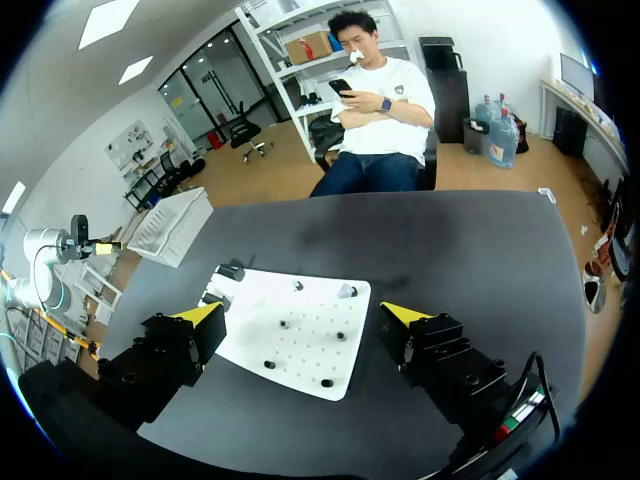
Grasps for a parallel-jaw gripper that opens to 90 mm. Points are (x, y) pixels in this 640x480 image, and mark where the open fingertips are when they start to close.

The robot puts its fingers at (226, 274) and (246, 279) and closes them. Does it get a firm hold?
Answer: No

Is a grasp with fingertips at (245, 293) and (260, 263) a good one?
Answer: No

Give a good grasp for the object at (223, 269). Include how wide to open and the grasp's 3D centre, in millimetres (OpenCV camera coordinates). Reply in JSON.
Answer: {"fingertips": [[227, 285], [238, 265]], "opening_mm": 43, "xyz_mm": [-136, 77, 363]}

